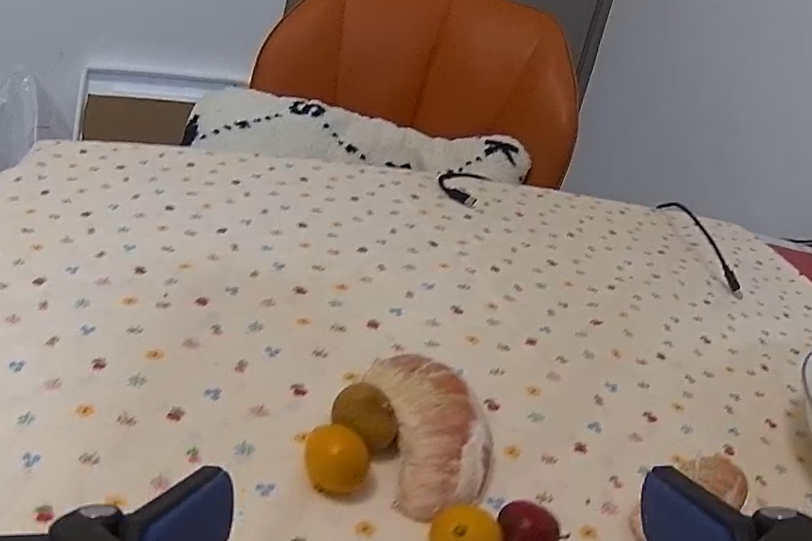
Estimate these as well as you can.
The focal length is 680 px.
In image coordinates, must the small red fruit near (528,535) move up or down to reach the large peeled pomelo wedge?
up

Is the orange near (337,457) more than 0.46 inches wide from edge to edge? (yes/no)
yes

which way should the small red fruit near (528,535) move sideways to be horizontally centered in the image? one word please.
left

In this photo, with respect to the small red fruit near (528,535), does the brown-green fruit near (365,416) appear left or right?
left

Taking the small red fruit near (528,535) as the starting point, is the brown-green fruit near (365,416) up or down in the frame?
up

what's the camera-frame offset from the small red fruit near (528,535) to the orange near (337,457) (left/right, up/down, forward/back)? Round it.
left 3 inches; up 1 inch; forward 0 inches

